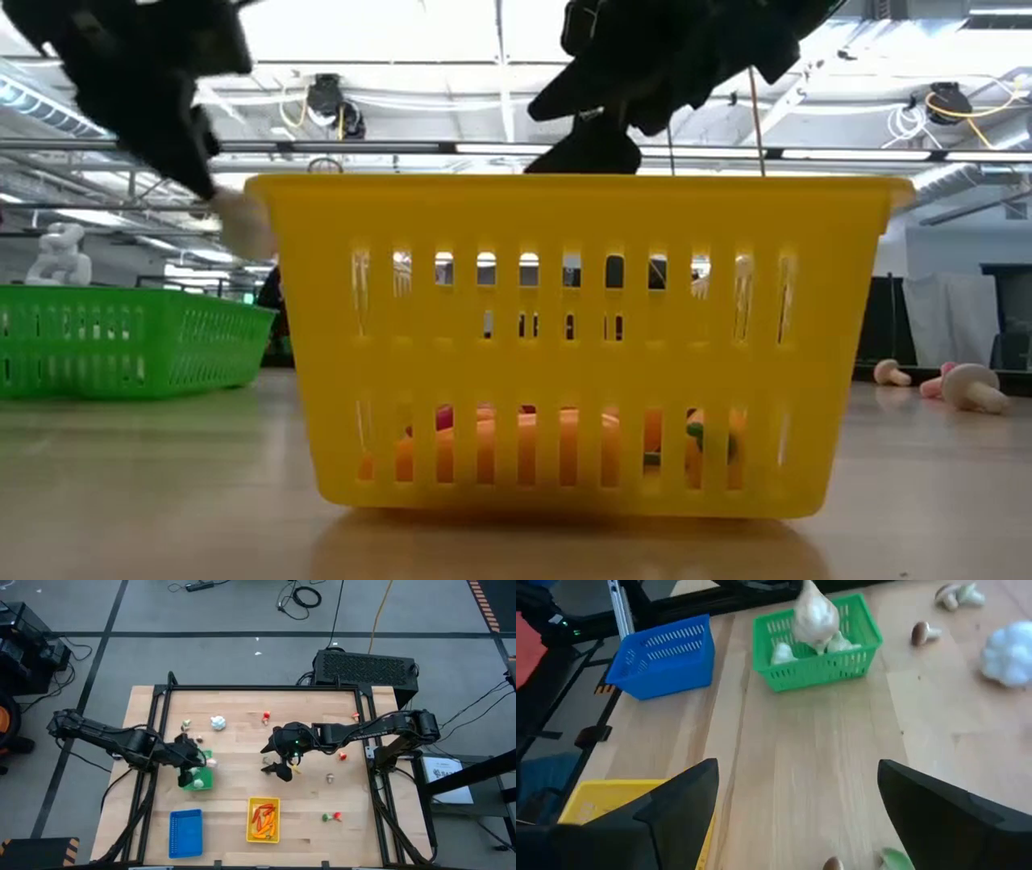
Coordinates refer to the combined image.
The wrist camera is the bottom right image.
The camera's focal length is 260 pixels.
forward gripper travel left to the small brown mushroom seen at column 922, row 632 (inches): 10.3
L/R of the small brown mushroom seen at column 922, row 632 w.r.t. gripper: right
